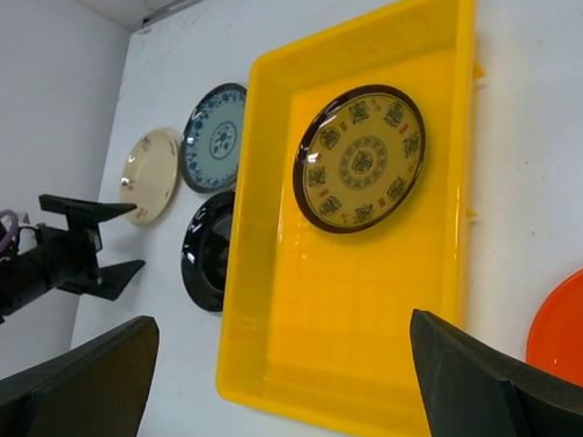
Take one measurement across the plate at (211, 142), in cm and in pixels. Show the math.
Real span ≈ 14.7 cm
Edge pixels: (206, 192), (217, 87)
Apparent span = √((217 − 206)² + (192 − 87)²) = 106 px
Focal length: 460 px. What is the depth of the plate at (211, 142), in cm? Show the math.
Depth = focal length × real span ÷ apparent span = 460 × 14.7 ÷ 106 = 63.8 cm
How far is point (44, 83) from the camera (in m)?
0.787
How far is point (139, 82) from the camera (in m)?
0.793
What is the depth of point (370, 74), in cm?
47.1
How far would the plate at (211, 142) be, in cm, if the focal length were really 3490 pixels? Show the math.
Depth = focal length × real span ÷ apparent span = 3490 × 14.7 ÷ 106 = 484.0 cm
